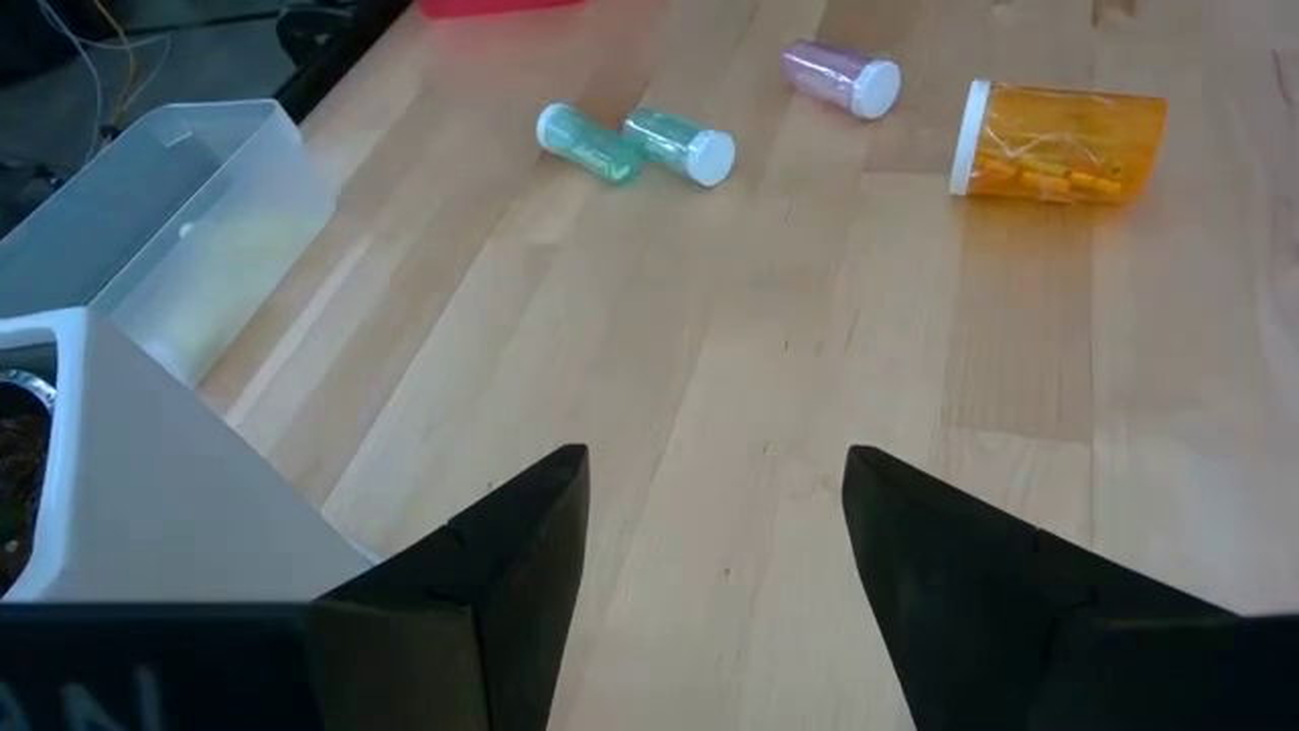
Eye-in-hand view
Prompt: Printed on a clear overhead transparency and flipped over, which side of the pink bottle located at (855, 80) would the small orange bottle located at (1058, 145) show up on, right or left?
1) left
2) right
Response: 1) left

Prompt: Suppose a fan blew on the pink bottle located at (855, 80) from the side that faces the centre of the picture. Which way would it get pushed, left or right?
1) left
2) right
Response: 2) right

